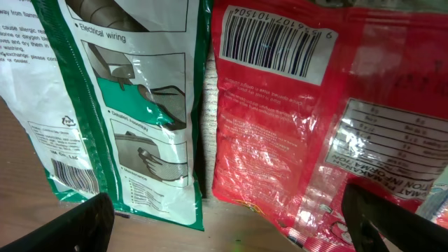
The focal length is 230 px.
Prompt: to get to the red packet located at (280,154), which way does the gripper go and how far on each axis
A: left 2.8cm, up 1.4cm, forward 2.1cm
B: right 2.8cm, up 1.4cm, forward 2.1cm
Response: B

